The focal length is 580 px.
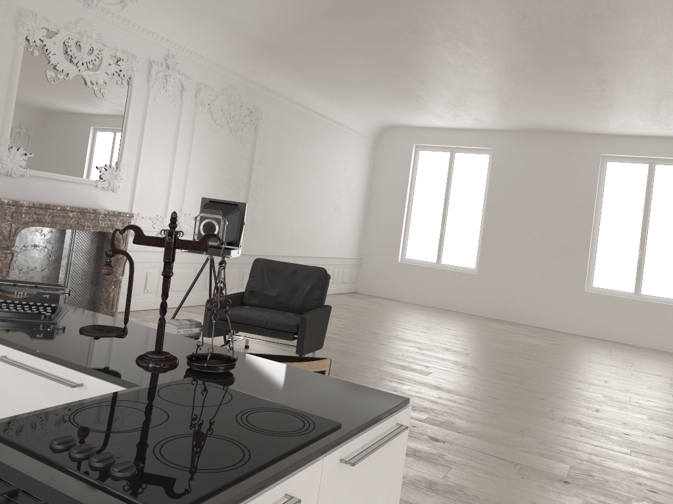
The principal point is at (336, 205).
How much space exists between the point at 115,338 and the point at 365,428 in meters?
1.03

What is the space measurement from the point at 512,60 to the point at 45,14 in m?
5.46

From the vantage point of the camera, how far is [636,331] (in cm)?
1050

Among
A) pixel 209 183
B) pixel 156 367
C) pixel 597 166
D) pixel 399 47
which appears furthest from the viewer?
pixel 597 166

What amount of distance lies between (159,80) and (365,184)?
6.40 metres

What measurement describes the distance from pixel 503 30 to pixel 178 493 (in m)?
6.37

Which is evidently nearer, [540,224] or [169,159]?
[169,159]

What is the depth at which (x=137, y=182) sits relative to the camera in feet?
23.4

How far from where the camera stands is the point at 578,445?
4.37 meters

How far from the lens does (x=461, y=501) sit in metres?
3.16

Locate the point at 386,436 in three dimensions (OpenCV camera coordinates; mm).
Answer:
(138, 634, 1592)

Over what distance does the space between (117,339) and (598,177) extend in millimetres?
10698

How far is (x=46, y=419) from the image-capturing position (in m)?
1.26

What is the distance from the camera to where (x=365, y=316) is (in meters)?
9.53

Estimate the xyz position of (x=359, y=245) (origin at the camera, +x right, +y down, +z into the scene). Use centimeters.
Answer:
(51, 90, 1298)

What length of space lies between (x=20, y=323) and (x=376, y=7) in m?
5.17

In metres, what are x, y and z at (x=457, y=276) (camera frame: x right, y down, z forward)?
(2.51, 1.48, 12.11)

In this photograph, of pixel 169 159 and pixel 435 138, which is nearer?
pixel 169 159

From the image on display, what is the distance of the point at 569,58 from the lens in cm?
709

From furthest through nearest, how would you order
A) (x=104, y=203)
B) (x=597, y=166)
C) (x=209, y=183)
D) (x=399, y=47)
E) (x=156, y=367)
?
(x=597, y=166)
(x=209, y=183)
(x=399, y=47)
(x=104, y=203)
(x=156, y=367)

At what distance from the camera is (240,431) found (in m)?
1.34

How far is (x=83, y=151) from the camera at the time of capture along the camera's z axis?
21.2ft

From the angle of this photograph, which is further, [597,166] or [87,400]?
[597,166]
